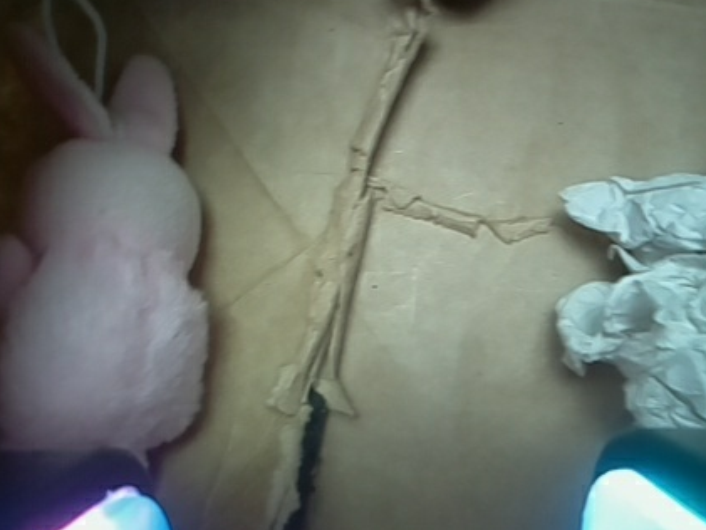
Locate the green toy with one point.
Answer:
Not visible
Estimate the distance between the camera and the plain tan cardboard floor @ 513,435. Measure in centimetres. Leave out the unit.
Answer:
12.3
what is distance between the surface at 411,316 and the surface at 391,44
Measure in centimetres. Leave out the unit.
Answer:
6.4
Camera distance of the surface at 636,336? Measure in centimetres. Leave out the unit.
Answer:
9.6
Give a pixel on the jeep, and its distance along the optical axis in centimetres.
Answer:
Not found
